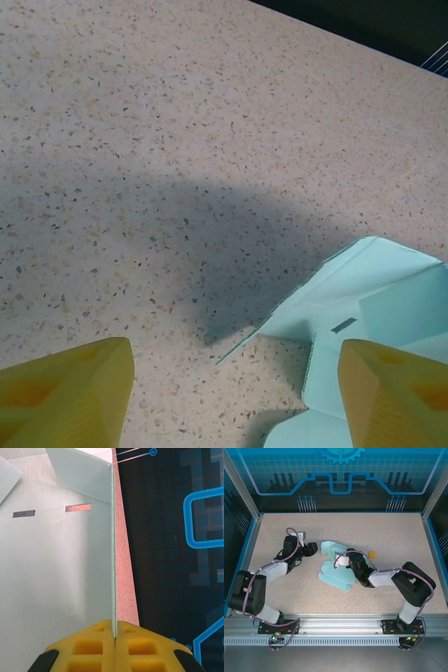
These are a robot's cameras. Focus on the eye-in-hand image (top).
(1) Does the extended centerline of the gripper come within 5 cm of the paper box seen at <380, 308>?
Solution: No
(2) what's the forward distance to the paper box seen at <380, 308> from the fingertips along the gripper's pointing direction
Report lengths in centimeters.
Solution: 7.6 cm
